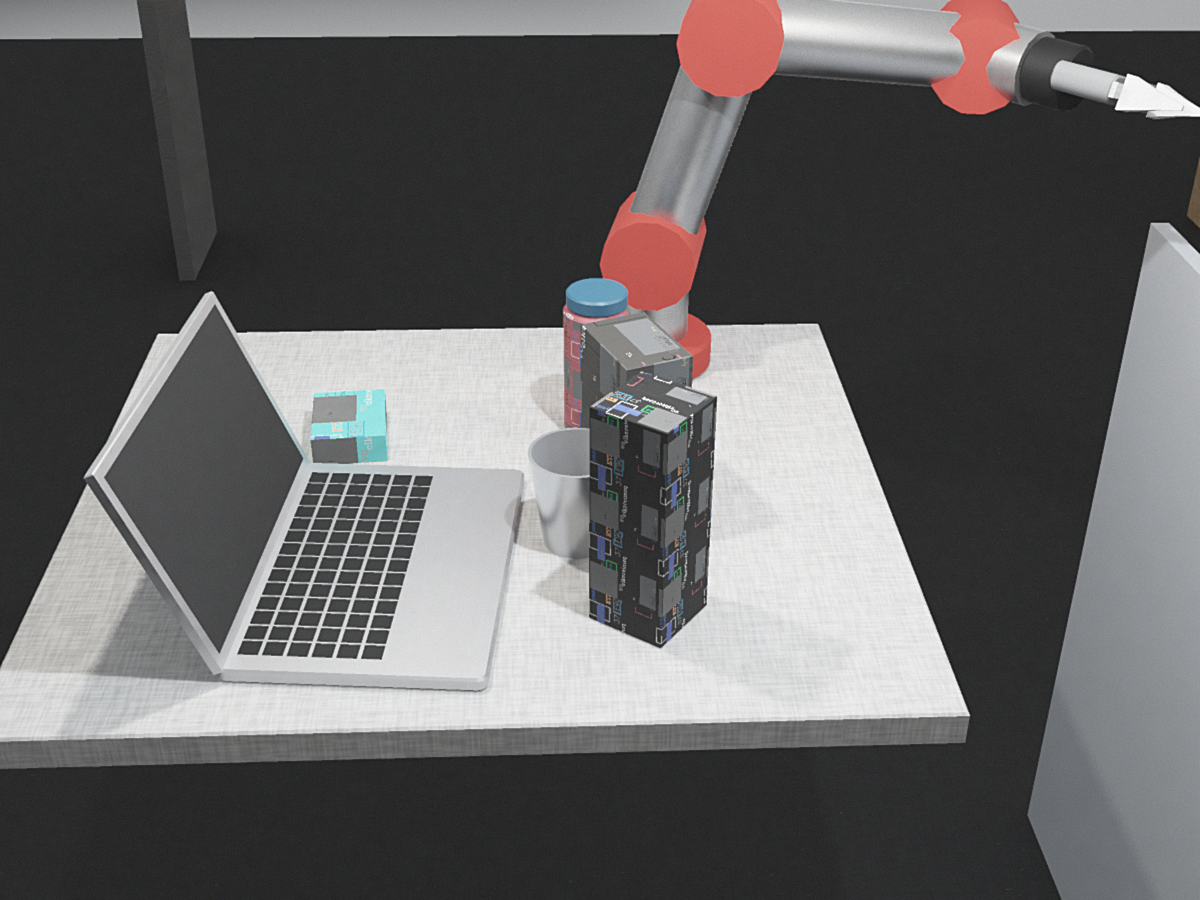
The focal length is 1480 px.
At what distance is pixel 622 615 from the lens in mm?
1166

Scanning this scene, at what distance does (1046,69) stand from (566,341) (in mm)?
527

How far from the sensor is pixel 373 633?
115.1 centimetres

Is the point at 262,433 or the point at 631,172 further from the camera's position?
the point at 631,172

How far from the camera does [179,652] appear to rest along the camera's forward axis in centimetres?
115.1

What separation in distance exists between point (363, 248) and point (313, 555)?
262.9 centimetres

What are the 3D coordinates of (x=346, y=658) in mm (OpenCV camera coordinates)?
(-192, 158, 1127)

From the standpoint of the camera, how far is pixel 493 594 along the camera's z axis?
3.928 feet

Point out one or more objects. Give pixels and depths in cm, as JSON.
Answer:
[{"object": "box", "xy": [650, 506], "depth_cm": 109.8}, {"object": "laptop", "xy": [301, 534], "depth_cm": 126.8}]

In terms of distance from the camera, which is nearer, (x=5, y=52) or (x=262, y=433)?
(x=262, y=433)

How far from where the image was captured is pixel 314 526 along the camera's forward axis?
4.195 ft

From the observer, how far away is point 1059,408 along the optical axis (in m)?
3.08

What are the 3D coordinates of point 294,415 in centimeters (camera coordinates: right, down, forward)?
(-30.3, -3.4, 147.1)

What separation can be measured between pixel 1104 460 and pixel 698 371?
559mm

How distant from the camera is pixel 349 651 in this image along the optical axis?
3.715 ft

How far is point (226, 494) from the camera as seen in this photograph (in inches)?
47.28

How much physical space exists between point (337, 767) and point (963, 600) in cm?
107.5

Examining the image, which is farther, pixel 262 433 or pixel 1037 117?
pixel 1037 117
